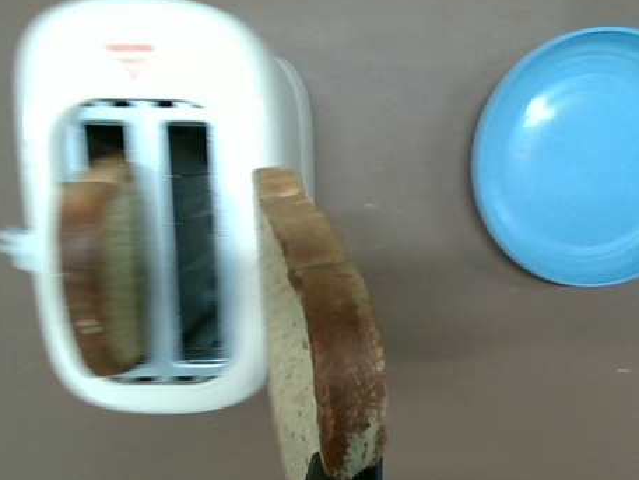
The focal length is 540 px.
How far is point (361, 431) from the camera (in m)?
0.133
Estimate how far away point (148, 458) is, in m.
0.481
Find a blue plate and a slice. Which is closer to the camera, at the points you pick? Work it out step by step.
Blue plate: at (603, 140), depth ≈ 43.1 cm
Slice: at (326, 356), depth ≈ 12.8 cm
Comparison: 12.8 < 43.1
Closer to the camera: slice
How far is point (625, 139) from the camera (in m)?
0.431
